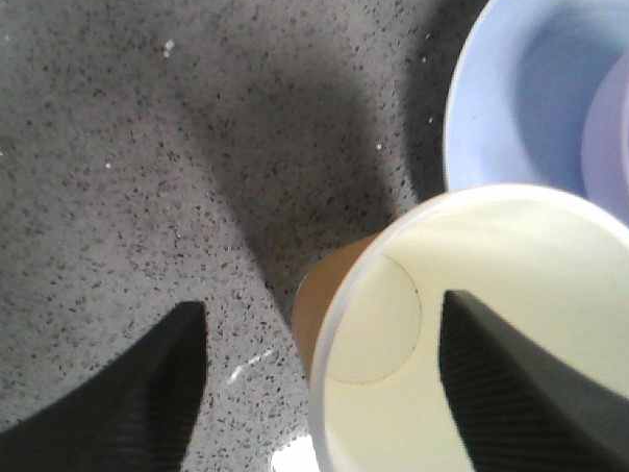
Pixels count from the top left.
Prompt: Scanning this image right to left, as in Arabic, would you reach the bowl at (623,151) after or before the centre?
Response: before

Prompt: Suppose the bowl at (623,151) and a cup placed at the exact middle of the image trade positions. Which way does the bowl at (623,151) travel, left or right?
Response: left

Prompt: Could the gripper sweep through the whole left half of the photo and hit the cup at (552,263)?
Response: no

